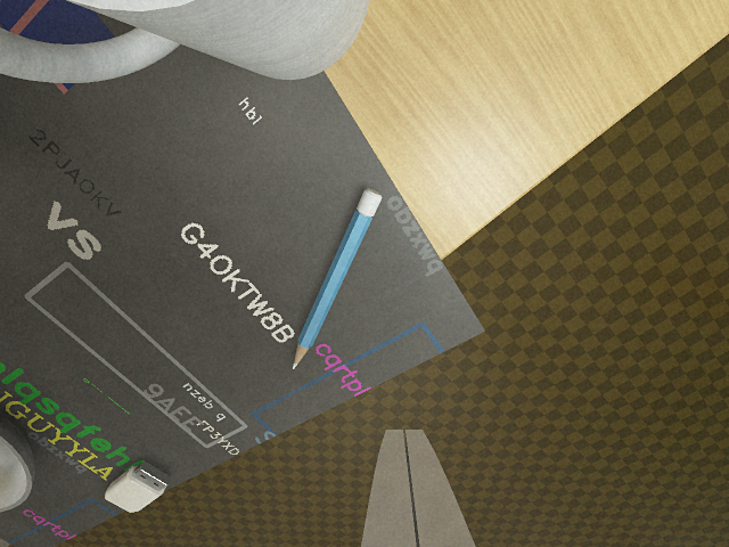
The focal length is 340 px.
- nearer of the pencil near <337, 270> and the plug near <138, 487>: The pencil.
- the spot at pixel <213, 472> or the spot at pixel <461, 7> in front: The spot at pixel <461, 7>.
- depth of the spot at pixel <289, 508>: 1.292 m.
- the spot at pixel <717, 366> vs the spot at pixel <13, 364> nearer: The spot at pixel <13, 364>.
